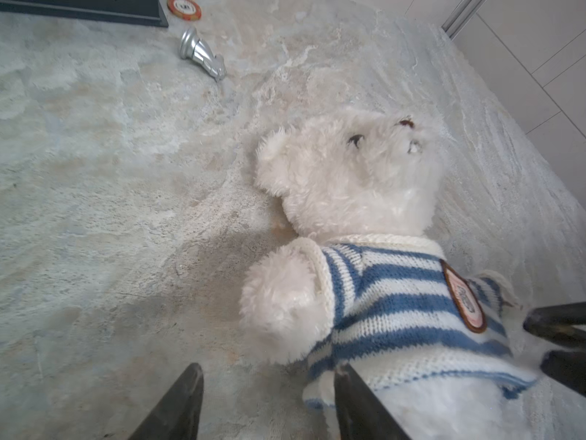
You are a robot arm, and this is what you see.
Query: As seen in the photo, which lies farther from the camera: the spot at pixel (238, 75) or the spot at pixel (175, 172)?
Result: The spot at pixel (238, 75)
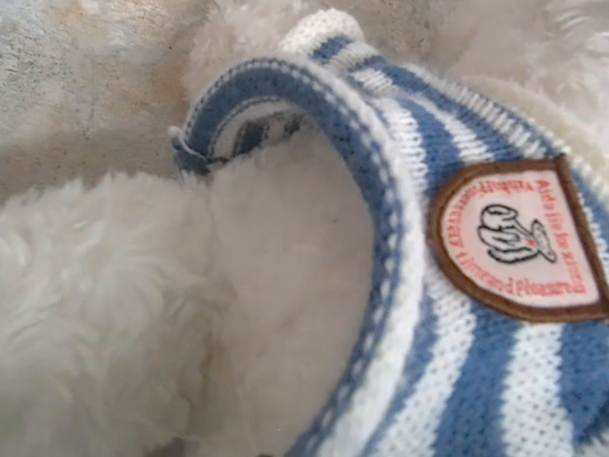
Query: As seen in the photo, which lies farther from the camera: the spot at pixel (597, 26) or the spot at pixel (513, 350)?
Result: The spot at pixel (597, 26)
